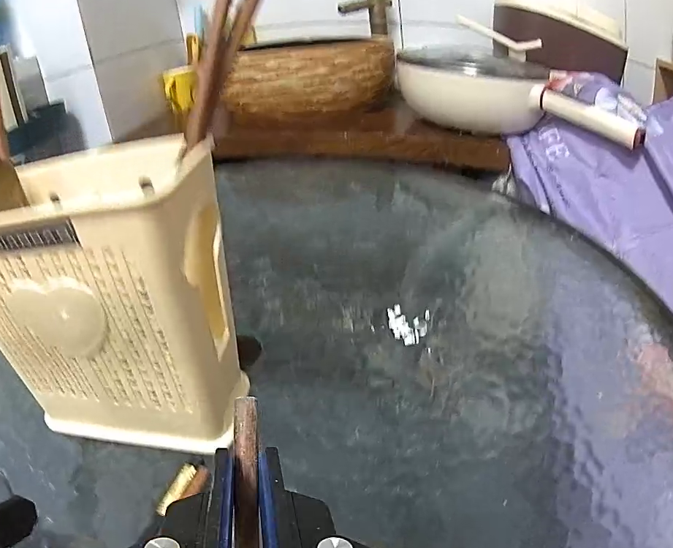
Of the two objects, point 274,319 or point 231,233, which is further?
point 231,233

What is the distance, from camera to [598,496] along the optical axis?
8.01 inches

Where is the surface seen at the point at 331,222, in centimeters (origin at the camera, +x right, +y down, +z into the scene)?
(-0.4, -5.3, 46.7)

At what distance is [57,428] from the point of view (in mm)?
237

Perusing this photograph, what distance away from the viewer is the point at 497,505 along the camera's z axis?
20.5cm

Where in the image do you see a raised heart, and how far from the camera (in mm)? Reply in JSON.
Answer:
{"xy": [98, 320], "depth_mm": 177}

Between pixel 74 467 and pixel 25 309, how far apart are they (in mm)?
110

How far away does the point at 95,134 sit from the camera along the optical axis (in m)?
0.885

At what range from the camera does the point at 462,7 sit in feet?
3.108

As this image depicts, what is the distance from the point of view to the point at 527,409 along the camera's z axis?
0.258 meters

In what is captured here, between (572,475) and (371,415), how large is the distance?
0.130 metres

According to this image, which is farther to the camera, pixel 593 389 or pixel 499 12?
pixel 499 12

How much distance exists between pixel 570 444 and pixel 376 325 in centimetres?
16.1

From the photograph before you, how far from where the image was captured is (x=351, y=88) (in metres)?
0.772

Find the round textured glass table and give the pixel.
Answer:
(500,429)

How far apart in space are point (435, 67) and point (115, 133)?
26.97 inches

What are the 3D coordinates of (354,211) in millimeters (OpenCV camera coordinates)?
(20, -67, 488)

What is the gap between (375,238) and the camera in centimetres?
43.6

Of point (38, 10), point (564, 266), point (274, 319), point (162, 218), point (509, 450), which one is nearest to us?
point (162, 218)
